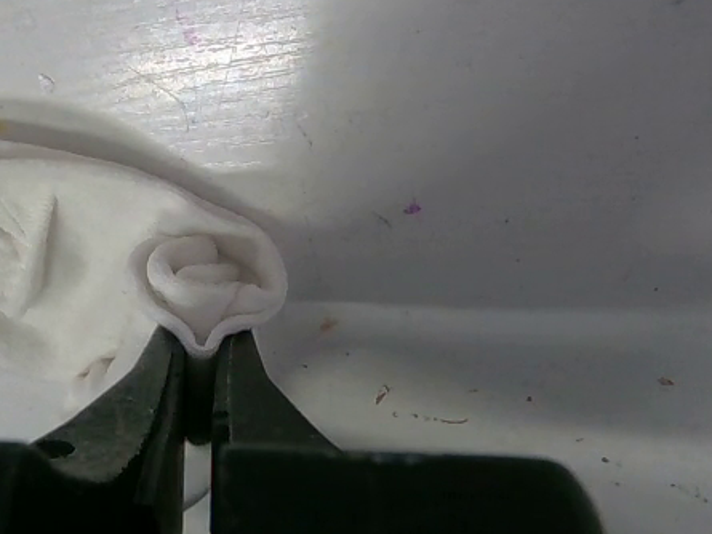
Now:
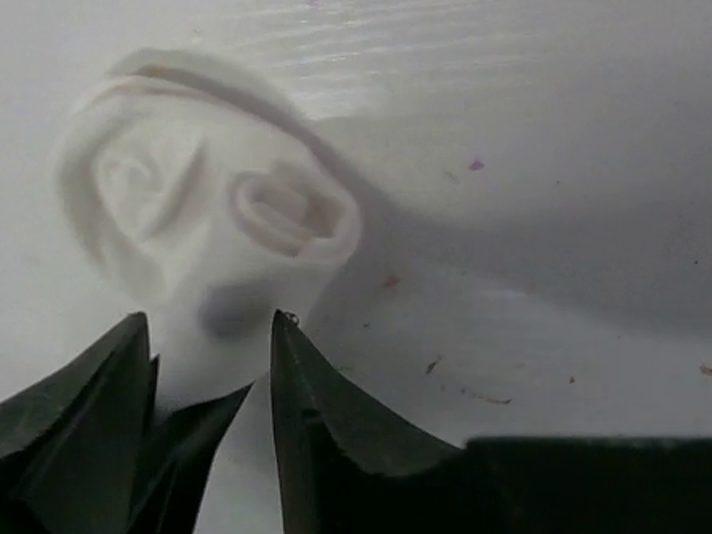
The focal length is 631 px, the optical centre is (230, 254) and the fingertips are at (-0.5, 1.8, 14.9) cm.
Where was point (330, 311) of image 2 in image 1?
[266, 357]
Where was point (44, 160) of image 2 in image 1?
out of view
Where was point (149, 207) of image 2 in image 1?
[15, 277]
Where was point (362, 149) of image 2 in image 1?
[276, 198]
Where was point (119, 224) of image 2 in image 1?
out of view
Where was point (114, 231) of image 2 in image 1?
out of view
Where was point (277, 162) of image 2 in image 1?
[176, 219]
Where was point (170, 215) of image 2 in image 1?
[41, 281]
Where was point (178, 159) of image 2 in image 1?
[33, 223]
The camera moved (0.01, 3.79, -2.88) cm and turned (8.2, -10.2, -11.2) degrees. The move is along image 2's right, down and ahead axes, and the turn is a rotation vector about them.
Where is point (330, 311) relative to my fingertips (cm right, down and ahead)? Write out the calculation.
Same point in image 1: (266, 357)
Lens distortion: small
With the camera's turn undone = (266, 357) rotated by (-8.2, 10.2, 11.2) degrees = (352, 473)
Parallax in y = 473 - 311 = 162 px
Pixels from centre = 473 - 254 = 219 px
Depth = (focal length × move down - pixels from centre × move ahead) / parallax = (631 × 3.79 - 219 × (-2.88)) / 162 = (2391.49 - (-630.72)) / 162 = 3022.21 / 162 = 18.7 cm
Right of the camera = (x - centre x) × depth / focal length = (330 - 230) × 18.7 / 631 = 3.0 cm
Down from the camera = (y - centre y) × depth / focal length = (311 - 254) × 18.7 / 631 = 1.7 cm
From the fingertips = (right, down, depth) - fingertips = (3.0, 1.7, 18.7) - (-0.5, 1.8, 14.9) = (3.5, -0.1, 3.8) cm
Would closing now pinch that exact spot? no
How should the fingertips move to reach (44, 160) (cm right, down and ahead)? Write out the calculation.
Same point in image 1: out of view, so can't triangulate
Depth by eye ≈ 23.6 cm
Right of the camera = (x - centre x) × depth / focal length = (44 - 230) × 23.6 / 631 = -7.0 cm
Down from the camera = (y - centre y) × depth / focal length = (160 - 254) × 23.6 / 631 = -3.5 cm
From the fingertips = (right, down, depth) - fingertips = (-7.0, -3.5, 23.6) - (-0.5, 1.8, 14.9) = (-6.5, -5.3, 8.7) cm
Would closing now pinch that exact spot? no
